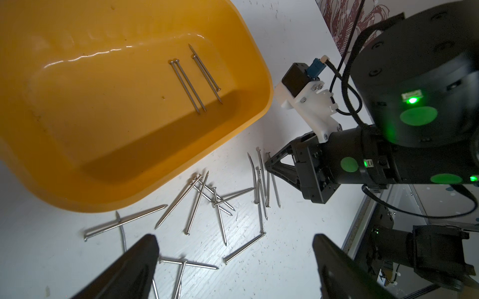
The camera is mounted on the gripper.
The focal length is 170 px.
Query: Is the gripper lined up with the nail seen at [195, 180] to within 3.5 centimeters?
Result: Nope.
Query: What's the approach-axis offset to the nail seen at [195, 180] from the fingertips? Round it.
Result: Approximately 11 centimeters.
